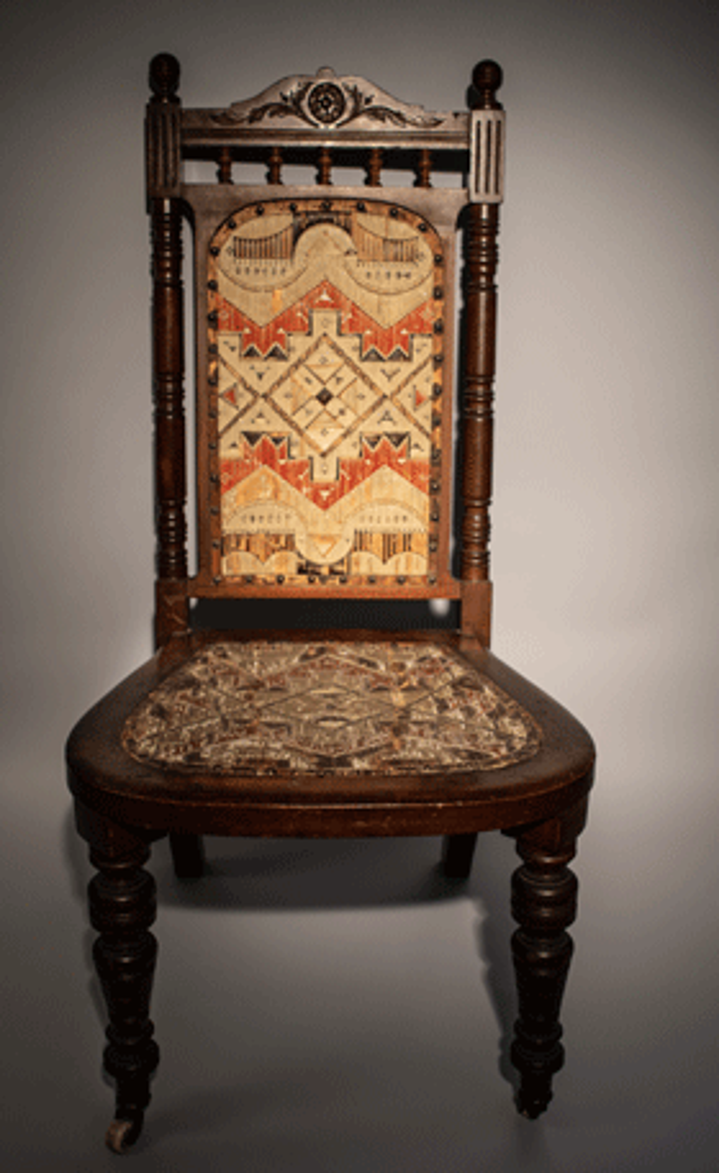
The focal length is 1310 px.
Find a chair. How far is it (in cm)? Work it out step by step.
Pixel: (329, 540)
Edges: (121, 1148), (329, 70)
Apparent size = √((329 - 121)² + (1148 - 70)²) = 1098 px
Physical size ≈ 114.3 cm
Depth = focal length × physical size / apparent size = 1310 × 114.3 / 1098 = 136.4 cm
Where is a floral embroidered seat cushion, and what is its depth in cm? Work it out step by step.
Pixel: (329, 709)
Edges: (134, 714), (535, 725)
Apparent size = √((535 - 134)² + (725 - 714)²) = 401 px
Physical size ≈ 35.3 cm
Depth = focal length × physical size / apparent size = 1310 × 35.3 / 401 = 115.3 cm
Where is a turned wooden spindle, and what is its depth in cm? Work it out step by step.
Pixel: (168, 347)
Edges: (163, 55), (168, 635)
Apparent size = √((168 - 163)² + (635 - 55)²) = 580 px
Physical size ≈ 61.3 cm
Depth = focal length × physical size / apparent size = 1310 × 61.3 / 580 = 138.5 cm
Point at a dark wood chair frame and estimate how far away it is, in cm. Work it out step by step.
Pixel: (283, 802)
Edges: (121, 1148), (322, 78)
Apparent size = √((322 - 121)² + (1148 - 78)²) = 1089 px
Physical size ≈ 92.6 cm
Depth = focal length × physical size / apparent size = 1310 × 92.6 / 1089 = 111.4 cm
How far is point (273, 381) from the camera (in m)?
1.38
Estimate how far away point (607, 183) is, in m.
1.55
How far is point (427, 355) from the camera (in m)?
1.38
